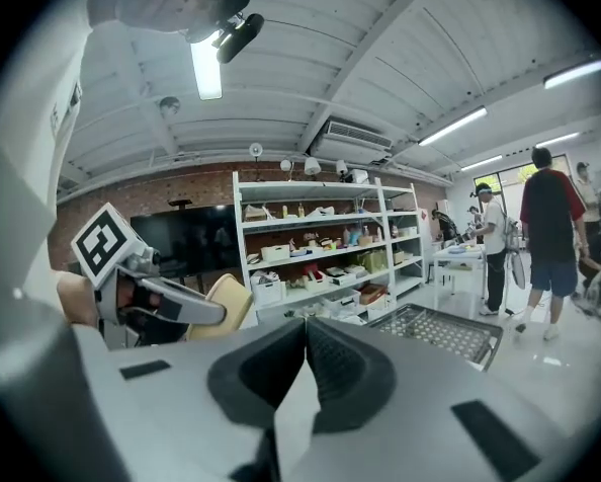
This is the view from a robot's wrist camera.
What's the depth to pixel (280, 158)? 7.4 feet.
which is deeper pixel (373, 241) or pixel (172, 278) Pixel (373, 241).
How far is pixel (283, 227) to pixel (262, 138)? 5.0 feet.
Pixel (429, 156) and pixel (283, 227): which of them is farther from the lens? Pixel (429, 156).
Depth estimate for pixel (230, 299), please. 0.6 feet.
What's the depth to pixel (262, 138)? 7.1 feet.
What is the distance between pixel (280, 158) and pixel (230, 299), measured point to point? 8.3 feet.
